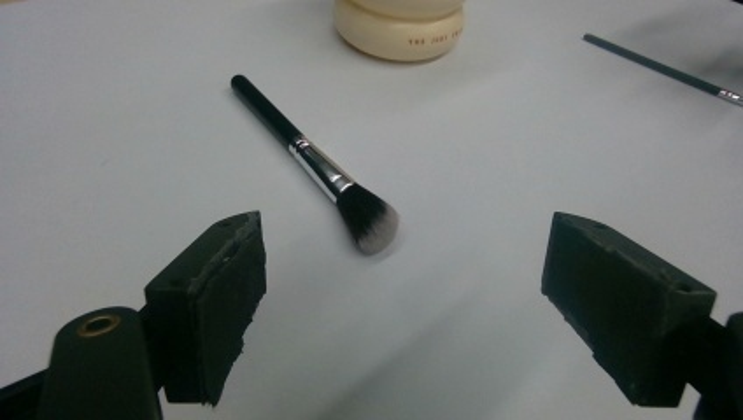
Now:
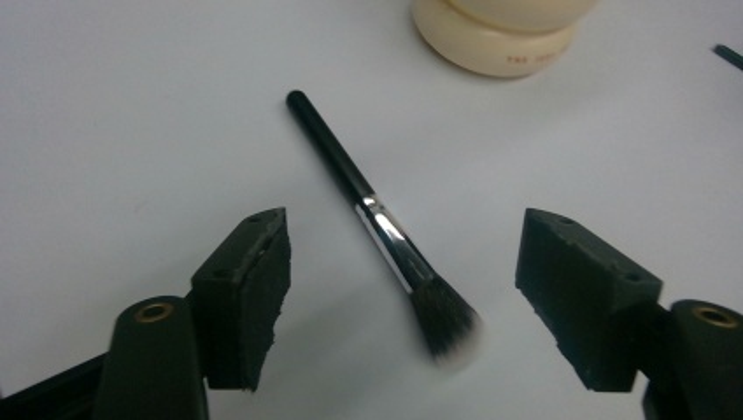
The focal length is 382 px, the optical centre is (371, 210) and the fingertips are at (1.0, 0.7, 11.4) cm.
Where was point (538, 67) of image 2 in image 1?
[439, 50]
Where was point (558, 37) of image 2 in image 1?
[450, 21]
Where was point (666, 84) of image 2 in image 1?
[550, 60]
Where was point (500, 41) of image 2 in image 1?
[405, 29]
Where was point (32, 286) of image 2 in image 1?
out of view
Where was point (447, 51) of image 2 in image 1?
[364, 45]
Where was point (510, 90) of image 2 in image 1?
[422, 71]
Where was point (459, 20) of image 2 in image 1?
[370, 18]
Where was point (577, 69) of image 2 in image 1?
[476, 54]
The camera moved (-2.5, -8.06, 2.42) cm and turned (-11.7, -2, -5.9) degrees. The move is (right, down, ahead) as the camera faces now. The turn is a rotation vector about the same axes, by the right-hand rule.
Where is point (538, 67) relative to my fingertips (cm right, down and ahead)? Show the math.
Same point in image 1: (439, 50)
Lens distortion: small
With the camera's turn undone = (439, 50) rotated by (11.7, 2, 5.9) degrees = (484, -43)
Shift in y = -43 - 67 = -110 px
Pixels from centre = -43 - 210 = -253 px
Depth = (focal length · move down - pixels from centre · move ahead) / shift = (382 · (-8.06) - (-253) · 2.42) / (-110) = (-3078.92 - (-612.26)) / (-110) = -2466.66 / (-110) = 22.4 cm
Right of the camera = (x - centre x) · depth / focal length = (538 - 371) · 22.4 / 382 = 9.8 cm
Down from the camera = (y - centre y) · depth / focal length = (67 - 210) · 22.4 / 382 = -8.4 cm
From the fingertips = (right, down, depth) - fingertips = (9.8, -8.4, 22.4) - (1.0, 0.7, 11.4) = (8.8, -9.1, 11.0) cm
Between the fingers? no
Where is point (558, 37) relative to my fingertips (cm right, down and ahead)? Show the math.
Same point in image 1: (450, 21)
Lens distortion: small
With the camera's turn undone = (450, 21) rotated by (11.7, 2, 5.9) degrees = (502, -79)
Shift in y = -79 - 37 = -116 px
Pixels from centre = -79 - 210 = -289 px
Depth = (focal length · move down - pixels from centre · move ahead) / shift = (382 · (-8.06) - (-289) · 2.42) / (-116) = (-3078.92 - (-699.38)) / (-116) = -2379.54 / (-116) = 20.5 cm
Right of the camera = (x - centre x) · depth / focal length = (558 - 371) · 20.5 / 382 = 10.0 cm
Down from the camera = (y - centre y) · depth / focal length = (37 - 210) · 20.5 / 382 = -9.3 cm
From the fingertips = (right, down, depth) - fingertips = (10.0, -9.3, 20.5) - (1.0, 0.7, 11.4) = (9.0, -10.0, 9.1) cm
Between the fingers? no
